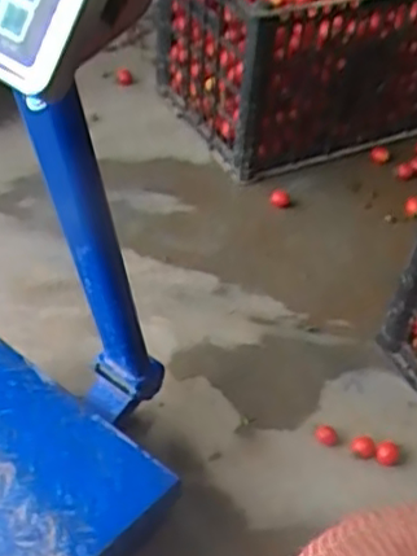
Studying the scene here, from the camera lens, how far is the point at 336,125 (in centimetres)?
135.8

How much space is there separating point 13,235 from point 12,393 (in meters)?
0.401

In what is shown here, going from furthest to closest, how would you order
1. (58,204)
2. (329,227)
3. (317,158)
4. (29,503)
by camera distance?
(317,158) → (329,227) → (29,503) → (58,204)

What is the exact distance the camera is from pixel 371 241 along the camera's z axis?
1.227 metres

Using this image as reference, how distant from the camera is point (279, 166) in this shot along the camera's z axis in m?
1.348

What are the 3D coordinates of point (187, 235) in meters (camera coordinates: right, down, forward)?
(-0.037, -0.071, 1.269)

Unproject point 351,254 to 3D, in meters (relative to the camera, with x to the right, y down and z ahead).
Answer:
(0.229, -0.036, 1.214)

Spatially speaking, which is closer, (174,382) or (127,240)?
(174,382)

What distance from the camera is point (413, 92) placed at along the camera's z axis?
1401mm

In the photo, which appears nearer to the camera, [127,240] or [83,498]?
[83,498]

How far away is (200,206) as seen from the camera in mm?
1276

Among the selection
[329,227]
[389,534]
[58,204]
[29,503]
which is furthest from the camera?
[329,227]

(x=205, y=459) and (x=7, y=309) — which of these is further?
(x=7, y=309)

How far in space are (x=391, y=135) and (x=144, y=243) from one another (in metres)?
0.510

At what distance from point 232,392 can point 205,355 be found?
0.073m

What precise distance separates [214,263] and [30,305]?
0.288 meters

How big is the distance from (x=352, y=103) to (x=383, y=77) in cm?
6.6

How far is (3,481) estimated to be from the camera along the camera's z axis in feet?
2.397

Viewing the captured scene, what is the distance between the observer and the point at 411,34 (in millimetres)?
1313

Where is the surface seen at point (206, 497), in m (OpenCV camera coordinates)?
(-0.002, 0.260, 0.868)

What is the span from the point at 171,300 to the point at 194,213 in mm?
229

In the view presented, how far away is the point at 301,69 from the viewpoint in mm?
1242

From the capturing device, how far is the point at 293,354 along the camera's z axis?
3.432 feet
